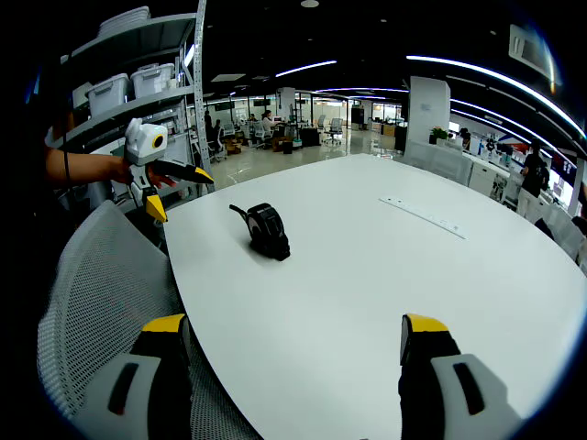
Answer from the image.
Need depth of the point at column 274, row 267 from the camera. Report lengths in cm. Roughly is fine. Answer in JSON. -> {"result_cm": 34}
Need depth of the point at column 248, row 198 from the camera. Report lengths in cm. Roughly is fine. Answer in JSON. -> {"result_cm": 60}
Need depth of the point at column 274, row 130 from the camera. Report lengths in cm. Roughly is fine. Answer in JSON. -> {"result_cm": 487}
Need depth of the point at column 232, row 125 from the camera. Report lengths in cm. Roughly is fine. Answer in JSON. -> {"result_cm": 513}
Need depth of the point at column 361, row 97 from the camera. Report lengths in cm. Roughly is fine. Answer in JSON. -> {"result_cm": 520}
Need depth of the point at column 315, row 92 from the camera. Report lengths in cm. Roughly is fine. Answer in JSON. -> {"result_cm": 534}
